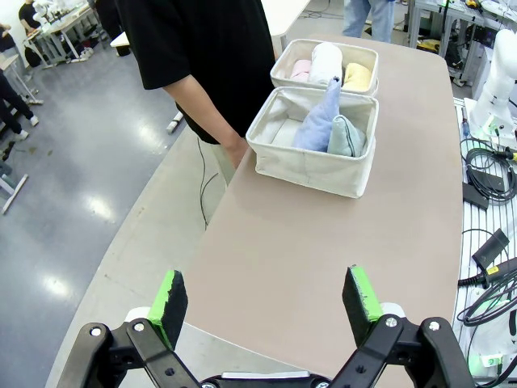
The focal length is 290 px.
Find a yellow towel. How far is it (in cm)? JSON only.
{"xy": [358, 76], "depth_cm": 75.8}
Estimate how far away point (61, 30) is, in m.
2.93
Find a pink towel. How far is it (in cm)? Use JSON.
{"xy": [302, 66], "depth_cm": 84.7}
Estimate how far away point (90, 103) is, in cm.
273.4
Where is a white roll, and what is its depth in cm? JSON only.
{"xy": [327, 56], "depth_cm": 75.7}
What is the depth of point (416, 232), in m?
0.60
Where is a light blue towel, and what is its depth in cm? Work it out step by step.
Pixel: (347, 141)
Edges: (344, 155), (351, 122)
Apparent size = sqrt((351 - 344)**2 + (155 - 122)**2) = 34 px
Actual size ~ 7.0 cm
Depth = focal length * actual size / apparent size = 290 * 7.0 / 34 = 59.7 cm
